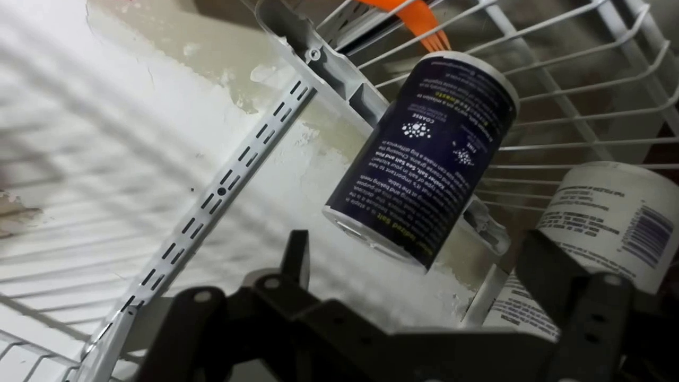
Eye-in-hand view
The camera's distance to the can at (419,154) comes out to 24.2 cm.
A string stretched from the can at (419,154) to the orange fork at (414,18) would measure 9.8 cm.
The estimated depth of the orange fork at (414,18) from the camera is 26.7 cm.
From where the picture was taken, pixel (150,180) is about 40.3 cm away.
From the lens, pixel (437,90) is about 25.0 cm away.
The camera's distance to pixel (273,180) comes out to 45.9 cm.
